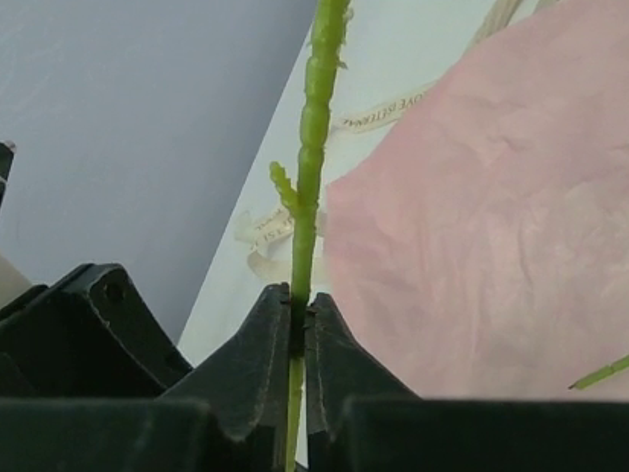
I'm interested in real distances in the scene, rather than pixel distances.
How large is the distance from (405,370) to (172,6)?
559 mm

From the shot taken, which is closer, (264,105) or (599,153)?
(599,153)

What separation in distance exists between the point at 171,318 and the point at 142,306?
0.63m

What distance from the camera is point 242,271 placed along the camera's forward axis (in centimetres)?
68.1

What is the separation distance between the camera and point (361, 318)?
1.500ft

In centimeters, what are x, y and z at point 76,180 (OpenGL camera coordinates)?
(-29.0, 6.8, -72.2)

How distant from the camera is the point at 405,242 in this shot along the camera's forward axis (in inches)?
18.09

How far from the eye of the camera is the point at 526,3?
0.47 metres

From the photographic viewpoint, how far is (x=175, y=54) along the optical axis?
756 mm

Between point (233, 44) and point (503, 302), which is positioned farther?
point (233, 44)

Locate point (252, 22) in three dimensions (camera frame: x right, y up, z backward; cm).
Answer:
(-8.4, 28.8, -79.9)

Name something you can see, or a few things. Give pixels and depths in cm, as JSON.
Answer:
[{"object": "cream ribbon", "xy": [495, 14], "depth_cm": 48.0}]

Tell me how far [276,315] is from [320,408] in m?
0.04

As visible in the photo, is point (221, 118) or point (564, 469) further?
point (221, 118)

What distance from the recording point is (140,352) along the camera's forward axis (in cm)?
19.8

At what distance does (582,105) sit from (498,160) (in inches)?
2.47

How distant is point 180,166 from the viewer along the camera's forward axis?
30.88 inches

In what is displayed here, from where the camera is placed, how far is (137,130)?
0.75 m
